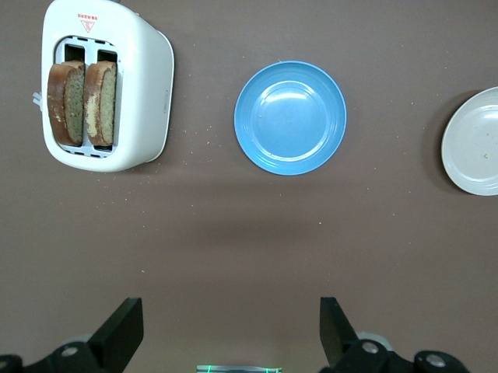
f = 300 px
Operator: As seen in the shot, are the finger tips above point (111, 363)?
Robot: Yes
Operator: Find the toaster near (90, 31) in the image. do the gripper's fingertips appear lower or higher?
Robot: Lower
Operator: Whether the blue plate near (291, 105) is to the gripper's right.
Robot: Yes
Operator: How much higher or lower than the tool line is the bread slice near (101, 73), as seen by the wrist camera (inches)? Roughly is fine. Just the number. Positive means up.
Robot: 7
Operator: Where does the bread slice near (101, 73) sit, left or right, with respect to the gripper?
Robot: left
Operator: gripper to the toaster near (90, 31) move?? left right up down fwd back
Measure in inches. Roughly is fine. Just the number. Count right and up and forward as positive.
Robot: -8, 9, 9
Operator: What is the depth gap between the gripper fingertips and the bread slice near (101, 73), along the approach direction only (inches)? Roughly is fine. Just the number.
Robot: 8
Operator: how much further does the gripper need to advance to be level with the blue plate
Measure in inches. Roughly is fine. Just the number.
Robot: 16
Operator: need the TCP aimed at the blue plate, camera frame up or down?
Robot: up
